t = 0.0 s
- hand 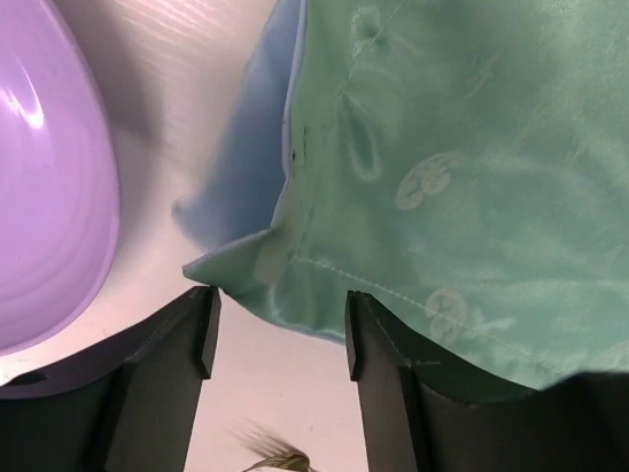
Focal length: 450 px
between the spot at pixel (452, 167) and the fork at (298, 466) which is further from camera fork at (298, 466)
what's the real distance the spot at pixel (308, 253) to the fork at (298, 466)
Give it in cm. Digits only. 18.4
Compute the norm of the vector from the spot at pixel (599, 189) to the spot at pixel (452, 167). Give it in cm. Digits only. 5.9
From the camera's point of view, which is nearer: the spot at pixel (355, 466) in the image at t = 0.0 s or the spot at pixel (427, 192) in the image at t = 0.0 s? spot at pixel (427, 192) in the image at t = 0.0 s
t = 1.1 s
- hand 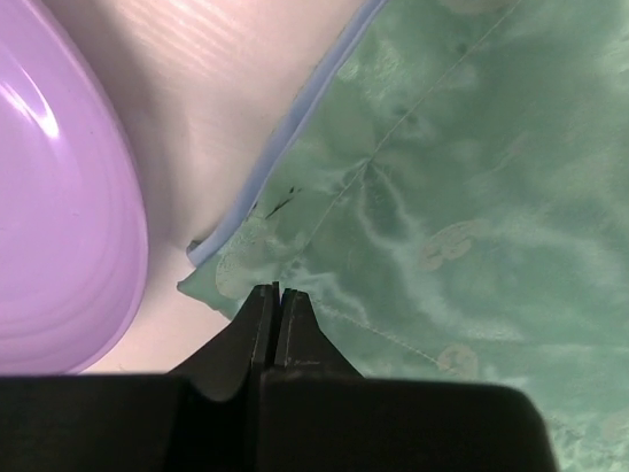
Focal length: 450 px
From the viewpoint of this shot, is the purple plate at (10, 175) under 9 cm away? no
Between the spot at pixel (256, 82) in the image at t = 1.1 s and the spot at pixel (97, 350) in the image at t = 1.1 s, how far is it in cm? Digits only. 11.9
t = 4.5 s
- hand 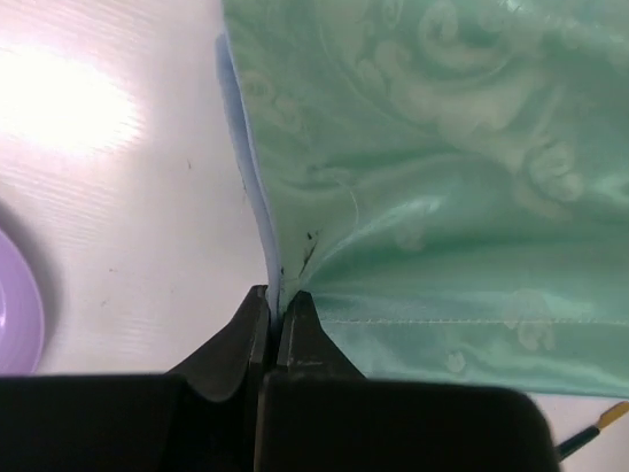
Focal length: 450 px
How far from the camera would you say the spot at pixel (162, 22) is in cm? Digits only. 29.5
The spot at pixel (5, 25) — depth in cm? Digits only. 26.8
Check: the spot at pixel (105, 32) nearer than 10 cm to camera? no
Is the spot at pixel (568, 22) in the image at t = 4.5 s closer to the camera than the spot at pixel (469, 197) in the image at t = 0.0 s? no
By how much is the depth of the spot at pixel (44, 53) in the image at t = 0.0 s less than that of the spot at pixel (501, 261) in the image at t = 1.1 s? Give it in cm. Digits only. 4.9
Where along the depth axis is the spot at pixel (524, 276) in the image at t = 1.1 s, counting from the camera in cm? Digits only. 18.6
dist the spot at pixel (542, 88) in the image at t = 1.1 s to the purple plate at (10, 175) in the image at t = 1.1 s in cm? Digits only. 18.3
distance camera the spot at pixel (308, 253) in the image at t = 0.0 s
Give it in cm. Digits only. 18.6
